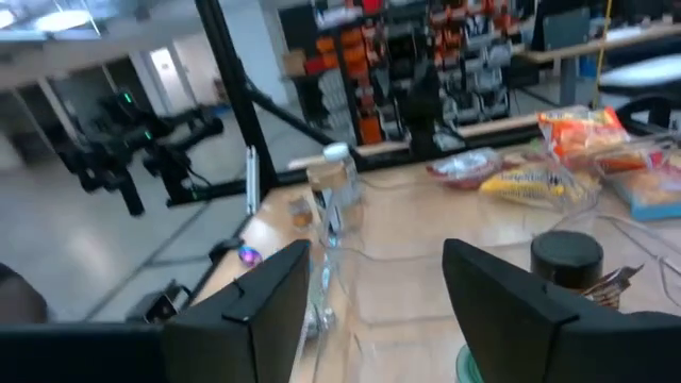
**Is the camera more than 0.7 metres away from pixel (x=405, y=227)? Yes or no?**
No

